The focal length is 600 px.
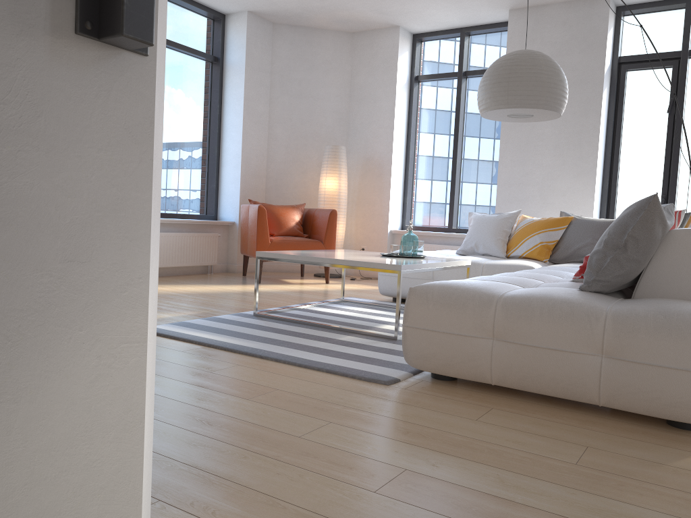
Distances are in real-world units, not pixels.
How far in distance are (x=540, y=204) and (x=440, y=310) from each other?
4105 mm

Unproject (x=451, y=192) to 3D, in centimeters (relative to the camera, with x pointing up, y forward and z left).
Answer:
(79, 711, -125)

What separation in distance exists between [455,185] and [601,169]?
1.63m

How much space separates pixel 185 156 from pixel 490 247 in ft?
11.9

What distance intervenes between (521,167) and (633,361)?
14.7 ft

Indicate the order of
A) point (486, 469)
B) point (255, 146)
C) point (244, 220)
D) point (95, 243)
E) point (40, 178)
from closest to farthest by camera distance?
point (40, 178)
point (95, 243)
point (486, 469)
point (244, 220)
point (255, 146)

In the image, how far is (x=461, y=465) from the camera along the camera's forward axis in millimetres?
1710

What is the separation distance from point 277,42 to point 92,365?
6.93 m

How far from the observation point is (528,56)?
12.7 feet

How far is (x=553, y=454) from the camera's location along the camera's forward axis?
1.83 metres

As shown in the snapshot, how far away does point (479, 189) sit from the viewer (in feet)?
23.1

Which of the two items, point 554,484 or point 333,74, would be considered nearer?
point 554,484

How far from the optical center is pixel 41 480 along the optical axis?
0.81 metres

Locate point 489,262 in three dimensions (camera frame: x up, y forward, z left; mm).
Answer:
(-24, 4717, -1136)

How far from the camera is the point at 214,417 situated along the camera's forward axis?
2.01m

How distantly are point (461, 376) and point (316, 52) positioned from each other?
226 inches

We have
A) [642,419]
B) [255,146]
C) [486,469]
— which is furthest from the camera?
[255,146]

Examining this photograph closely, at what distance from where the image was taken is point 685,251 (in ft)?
8.15

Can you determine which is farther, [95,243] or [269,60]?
[269,60]

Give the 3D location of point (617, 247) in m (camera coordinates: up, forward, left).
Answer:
(0.05, 2.47, -1.12)

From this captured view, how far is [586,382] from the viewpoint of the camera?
2.23 metres

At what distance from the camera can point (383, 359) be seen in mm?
2922

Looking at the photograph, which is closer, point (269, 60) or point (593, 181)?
point (593, 181)
